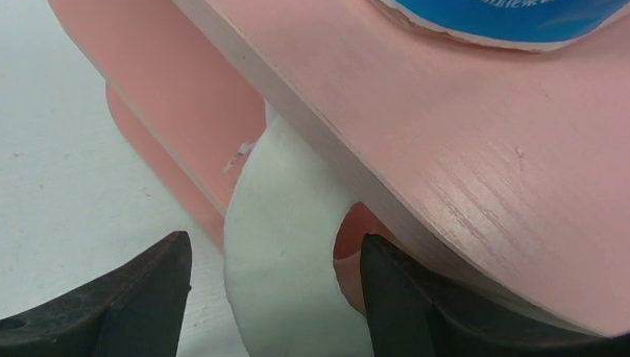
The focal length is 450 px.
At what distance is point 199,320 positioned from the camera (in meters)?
0.412

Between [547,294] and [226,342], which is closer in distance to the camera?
[547,294]

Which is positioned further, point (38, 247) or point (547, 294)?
point (38, 247)

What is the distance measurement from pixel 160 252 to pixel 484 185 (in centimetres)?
8.1

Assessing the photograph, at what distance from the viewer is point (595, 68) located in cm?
11.8

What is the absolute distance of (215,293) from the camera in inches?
16.63

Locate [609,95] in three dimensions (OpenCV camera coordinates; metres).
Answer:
(0.072, -0.020, 0.116)

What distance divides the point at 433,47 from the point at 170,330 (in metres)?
0.098

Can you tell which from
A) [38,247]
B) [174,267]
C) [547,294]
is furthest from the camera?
[38,247]

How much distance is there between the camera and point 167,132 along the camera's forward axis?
26.6cm

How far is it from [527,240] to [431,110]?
35 millimetres

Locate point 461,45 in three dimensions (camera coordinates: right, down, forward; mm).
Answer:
(35, -32, 113)

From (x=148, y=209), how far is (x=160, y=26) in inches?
8.07

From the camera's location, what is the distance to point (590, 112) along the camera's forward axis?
0.113 m

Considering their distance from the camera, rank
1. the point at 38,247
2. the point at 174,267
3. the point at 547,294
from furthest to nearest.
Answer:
the point at 38,247
the point at 174,267
the point at 547,294

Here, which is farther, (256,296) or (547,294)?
(256,296)

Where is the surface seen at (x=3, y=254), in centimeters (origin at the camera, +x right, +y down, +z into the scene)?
(-28.9, 7.0, 39.7)

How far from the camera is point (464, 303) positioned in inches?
3.46

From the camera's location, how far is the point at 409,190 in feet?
0.319

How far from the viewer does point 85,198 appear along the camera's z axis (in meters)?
0.428

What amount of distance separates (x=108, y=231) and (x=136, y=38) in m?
0.214

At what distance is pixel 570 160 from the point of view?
0.107m

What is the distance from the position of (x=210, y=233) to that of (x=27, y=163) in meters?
0.196
